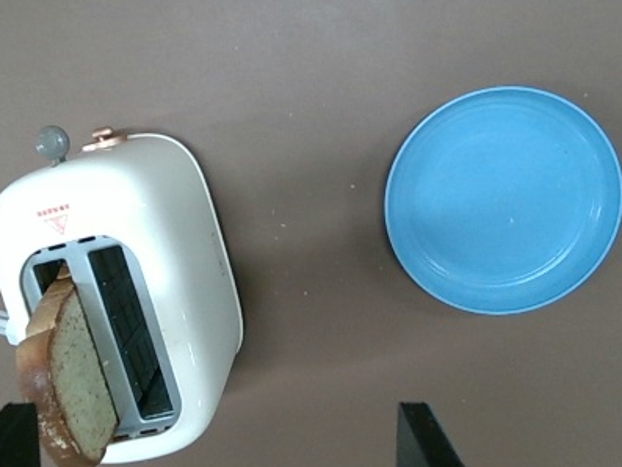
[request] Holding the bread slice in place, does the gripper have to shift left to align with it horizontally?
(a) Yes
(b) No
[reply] (a)
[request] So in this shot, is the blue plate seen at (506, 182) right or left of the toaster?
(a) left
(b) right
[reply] (b)
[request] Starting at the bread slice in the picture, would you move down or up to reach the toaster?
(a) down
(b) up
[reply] (b)
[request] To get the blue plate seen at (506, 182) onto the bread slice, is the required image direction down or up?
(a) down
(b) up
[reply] (a)
